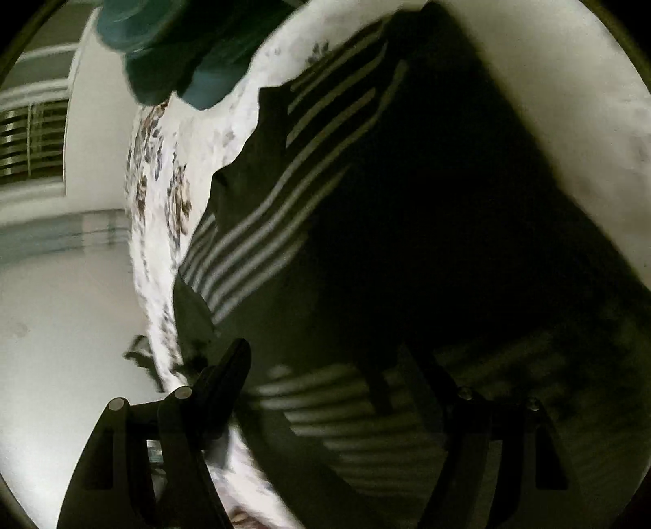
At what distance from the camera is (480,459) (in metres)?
0.046

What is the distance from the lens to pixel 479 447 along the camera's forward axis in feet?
0.164

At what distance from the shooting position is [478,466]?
44 mm

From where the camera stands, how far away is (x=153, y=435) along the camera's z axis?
0.060m

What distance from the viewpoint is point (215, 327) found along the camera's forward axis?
0.325m

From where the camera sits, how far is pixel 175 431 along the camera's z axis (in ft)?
0.180

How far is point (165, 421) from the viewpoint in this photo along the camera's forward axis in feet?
0.189

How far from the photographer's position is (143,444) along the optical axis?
0.192 feet
